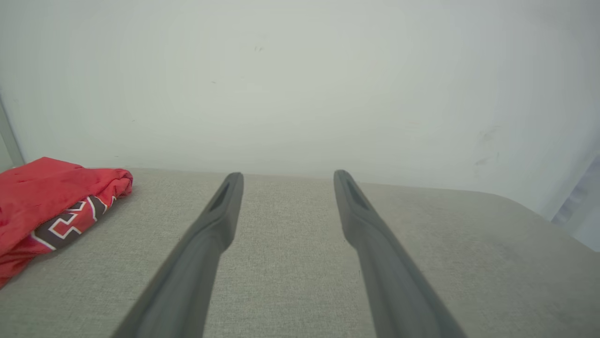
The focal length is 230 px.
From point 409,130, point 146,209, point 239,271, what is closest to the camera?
point 239,271

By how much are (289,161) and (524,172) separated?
85.4cm

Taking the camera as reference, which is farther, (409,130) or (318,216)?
(409,130)

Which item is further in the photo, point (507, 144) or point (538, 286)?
point (507, 144)

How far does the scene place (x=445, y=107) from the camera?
665 millimetres

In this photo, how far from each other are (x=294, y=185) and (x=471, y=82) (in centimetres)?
60.3

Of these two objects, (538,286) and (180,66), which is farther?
(180,66)

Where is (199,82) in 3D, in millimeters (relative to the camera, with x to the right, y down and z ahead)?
(-249, -199, 574)

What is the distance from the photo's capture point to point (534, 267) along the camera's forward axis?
336mm

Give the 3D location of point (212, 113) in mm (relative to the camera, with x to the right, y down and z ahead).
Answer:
(-230, -129, 607)

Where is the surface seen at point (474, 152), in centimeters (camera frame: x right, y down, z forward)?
(58.0, -3.0, 73.8)

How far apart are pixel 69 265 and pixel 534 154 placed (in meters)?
1.218

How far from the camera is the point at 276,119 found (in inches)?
24.82

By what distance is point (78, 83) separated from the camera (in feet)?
1.795

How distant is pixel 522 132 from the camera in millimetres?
726

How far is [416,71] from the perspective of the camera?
615mm

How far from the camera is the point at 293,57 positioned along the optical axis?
1.874 feet

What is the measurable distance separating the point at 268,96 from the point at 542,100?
0.859 metres

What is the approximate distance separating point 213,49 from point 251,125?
0.207 meters

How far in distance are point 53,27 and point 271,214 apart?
0.671 meters

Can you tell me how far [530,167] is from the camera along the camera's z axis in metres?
0.789

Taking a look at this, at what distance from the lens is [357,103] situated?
634mm

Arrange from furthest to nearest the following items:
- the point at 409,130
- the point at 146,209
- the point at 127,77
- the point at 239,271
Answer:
the point at 409,130
the point at 127,77
the point at 146,209
the point at 239,271
